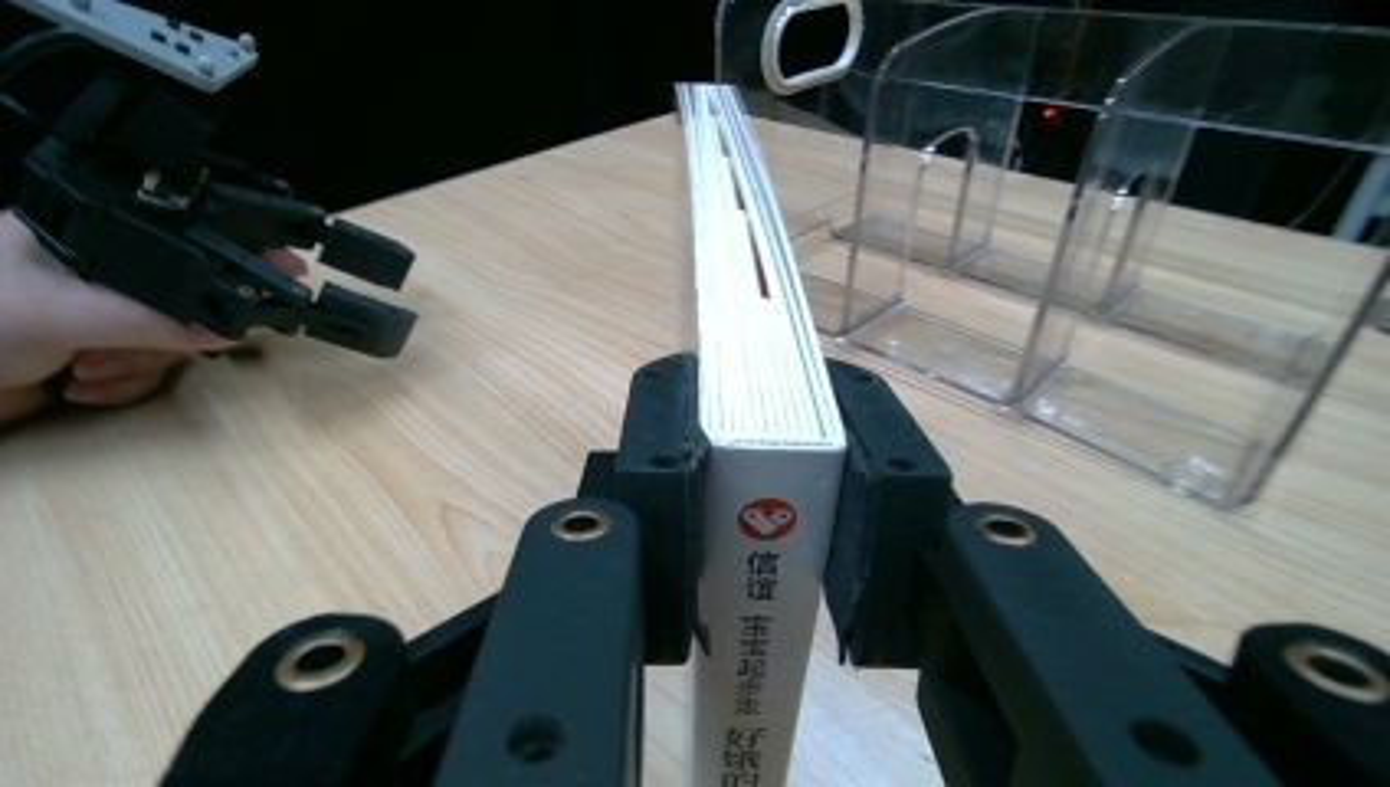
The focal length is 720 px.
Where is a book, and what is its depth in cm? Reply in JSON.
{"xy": [745, 309], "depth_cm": 11.5}
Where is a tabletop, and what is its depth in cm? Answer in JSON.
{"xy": [408, 427], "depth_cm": 29.3}
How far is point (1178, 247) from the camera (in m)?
0.401
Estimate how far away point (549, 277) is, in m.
0.403
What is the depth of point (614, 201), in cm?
49.4
